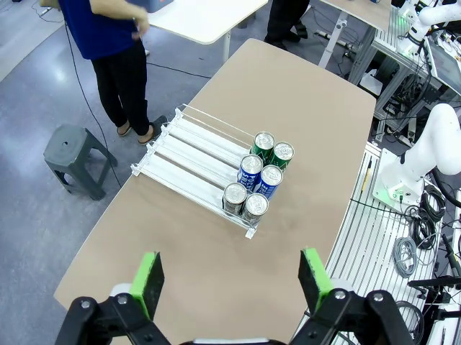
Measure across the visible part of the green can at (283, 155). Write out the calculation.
Real size: about 4.7 cm
Endpoints: (273, 150), (290, 159)
Size in pixels = sqrt((290 - 273)^2 + (159 - 150)^2) = 19 px
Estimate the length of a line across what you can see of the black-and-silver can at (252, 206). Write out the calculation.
Real size: about 4.7 cm
Endpoints: (246, 202), (263, 213)
Size in pixels = sqrt((263 - 246)^2 + (213 - 202)^2) = 20 px
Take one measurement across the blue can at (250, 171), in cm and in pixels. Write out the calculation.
Real size: about 4.8 cm
Endpoints: (239, 167), (258, 175)
Size in pixels = sqrt((258 - 239)^2 + (175 - 167)^2) = 21 px
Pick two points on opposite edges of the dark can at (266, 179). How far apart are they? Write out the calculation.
Real size: about 4.6 cm
Endpoints: (259, 176), (277, 185)
Size in pixels = sqrt((277 - 259)^2 + (185 - 176)^2) = 20 px
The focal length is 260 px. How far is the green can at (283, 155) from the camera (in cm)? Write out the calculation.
Distance = focal length * real size / size in pixels = 260 * 4.7 / 19 = 64.3 cm
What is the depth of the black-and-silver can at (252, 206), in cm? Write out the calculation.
Distance = focal length * real size / size in pixels = 260 * 4.7 / 20 = 61.1 cm
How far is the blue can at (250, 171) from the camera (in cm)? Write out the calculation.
Distance = focal length * real size / size in pixels = 260 * 4.8 / 21 = 59.4 cm
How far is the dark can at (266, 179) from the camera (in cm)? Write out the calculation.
Distance = focal length * real size / size in pixels = 260 * 4.6 / 20 = 59.8 cm
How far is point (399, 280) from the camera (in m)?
0.760
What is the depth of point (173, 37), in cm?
228.3
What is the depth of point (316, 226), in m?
0.691
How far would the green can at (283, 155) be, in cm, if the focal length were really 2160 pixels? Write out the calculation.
Distance = focal length * real size / size in pixels = 2160 * 4.7 / 19 = 534.3 cm
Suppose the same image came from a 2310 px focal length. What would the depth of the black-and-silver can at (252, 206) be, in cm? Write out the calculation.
Distance = focal length * real size / size in pixels = 2310 * 4.7 / 20 = 542.9 cm
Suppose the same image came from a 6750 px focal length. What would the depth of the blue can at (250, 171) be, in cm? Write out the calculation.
Distance = focal length * real size / size in pixels = 6750 * 4.8 / 21 = 1542.9 cm
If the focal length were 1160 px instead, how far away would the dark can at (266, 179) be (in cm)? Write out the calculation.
Distance = focal length * real size / size in pixels = 1160 * 4.6 / 20 = 266.8 cm
